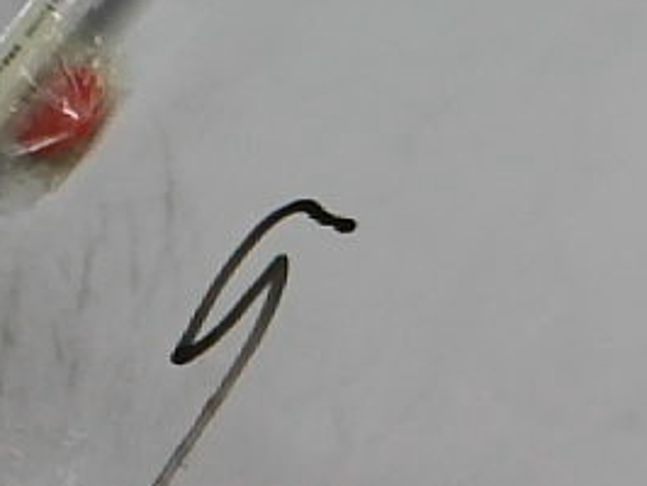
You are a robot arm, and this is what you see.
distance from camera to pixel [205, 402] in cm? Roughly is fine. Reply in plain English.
The distance from the camera to pixel [205, 402] is 29 centimetres.
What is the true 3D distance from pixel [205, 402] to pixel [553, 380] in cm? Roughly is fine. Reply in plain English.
The Euclidean distance from pixel [205, 402] to pixel [553, 380] measures 8 centimetres.
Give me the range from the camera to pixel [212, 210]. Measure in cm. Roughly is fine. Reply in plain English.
Measured from the camera, pixel [212, 210] is 31 centimetres away.
